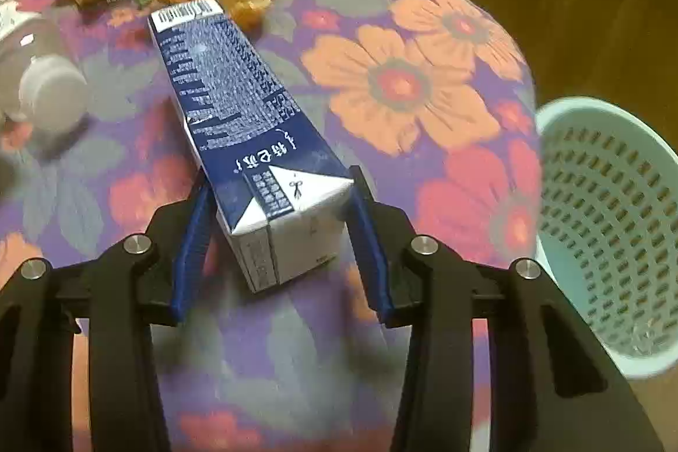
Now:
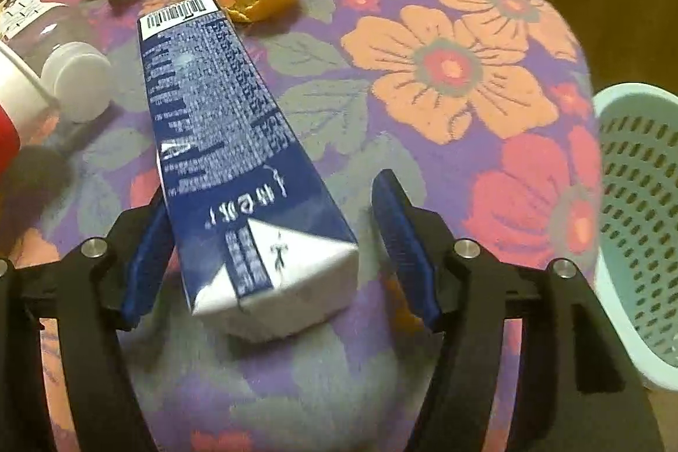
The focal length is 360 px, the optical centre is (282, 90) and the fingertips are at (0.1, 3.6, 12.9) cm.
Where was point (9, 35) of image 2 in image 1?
out of view
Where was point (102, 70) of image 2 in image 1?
[76, 84]
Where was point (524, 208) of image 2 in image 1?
[467, 214]
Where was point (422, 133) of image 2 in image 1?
[374, 145]
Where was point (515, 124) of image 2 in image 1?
[460, 138]
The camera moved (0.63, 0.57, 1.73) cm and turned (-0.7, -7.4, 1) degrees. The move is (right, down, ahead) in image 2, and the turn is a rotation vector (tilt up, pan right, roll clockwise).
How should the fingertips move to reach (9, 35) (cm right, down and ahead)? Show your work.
Same point in image 1: out of view, so can't triangulate
Depth ≈ 17.7 cm
Right of the camera ≈ -17.3 cm
Down from the camera ≈ -3.4 cm
Offset = (right, down, depth) - fingertips = (-17.3, -3.4, 17.7) - (0.1, 3.6, 12.9) = (-17.4, -7.0, 4.8) cm
Would closing now pinch that exact spot? no
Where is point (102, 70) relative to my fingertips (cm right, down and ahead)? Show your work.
Same point in image 1: (76, 84)
Lens distortion: too large to triangulate
Depth ≈ 17.5 cm
Right of the camera ≈ -9.7 cm
Down from the camera ≈ -1.0 cm
Offset = (right, down, depth) - fingertips = (-9.7, -1.0, 17.5) - (0.1, 3.6, 12.9) = (-9.8, -4.6, 4.6) cm
Would closing now pinch that exact spot? no
